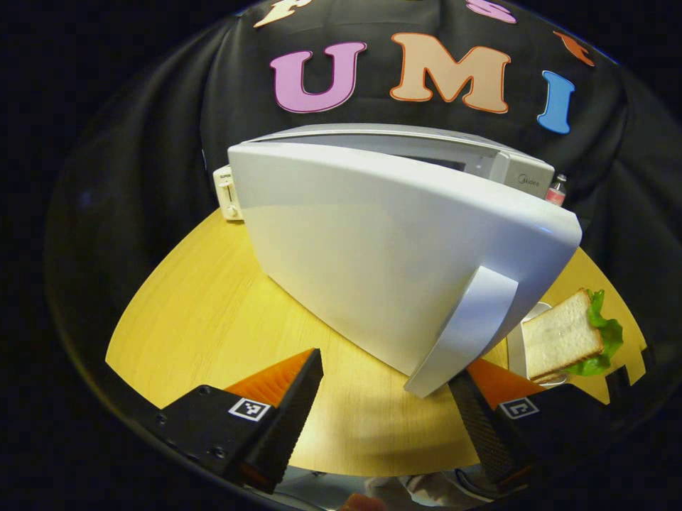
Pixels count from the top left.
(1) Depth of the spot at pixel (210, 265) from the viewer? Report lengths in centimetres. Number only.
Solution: 43.7
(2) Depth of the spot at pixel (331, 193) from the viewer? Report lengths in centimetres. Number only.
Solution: 13.4
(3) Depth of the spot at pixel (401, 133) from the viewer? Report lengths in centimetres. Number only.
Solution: 21.7
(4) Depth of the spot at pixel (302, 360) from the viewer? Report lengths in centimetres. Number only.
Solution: 12.8
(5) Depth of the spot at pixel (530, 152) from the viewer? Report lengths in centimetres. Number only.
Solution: 45.0
